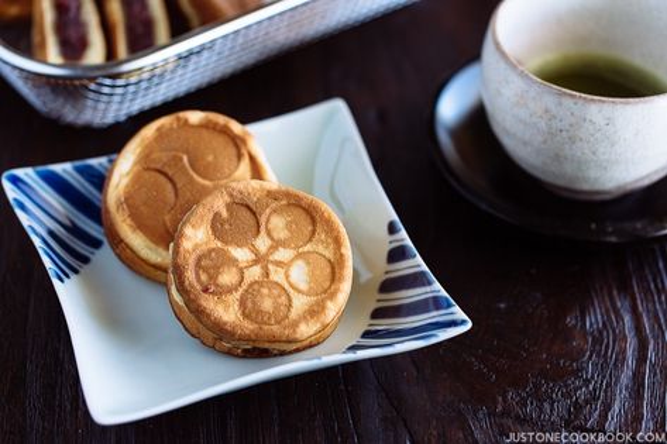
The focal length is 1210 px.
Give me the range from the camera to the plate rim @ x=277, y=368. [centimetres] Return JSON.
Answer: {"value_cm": 45.9}
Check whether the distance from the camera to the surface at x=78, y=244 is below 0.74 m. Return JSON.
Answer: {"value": true}
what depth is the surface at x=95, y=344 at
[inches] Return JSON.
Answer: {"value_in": 19.3}
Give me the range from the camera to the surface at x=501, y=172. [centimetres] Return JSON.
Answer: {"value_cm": 58.1}
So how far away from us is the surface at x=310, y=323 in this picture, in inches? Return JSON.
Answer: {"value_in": 18.8}
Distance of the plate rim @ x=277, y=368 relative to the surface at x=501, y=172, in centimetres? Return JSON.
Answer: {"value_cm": 17.8}
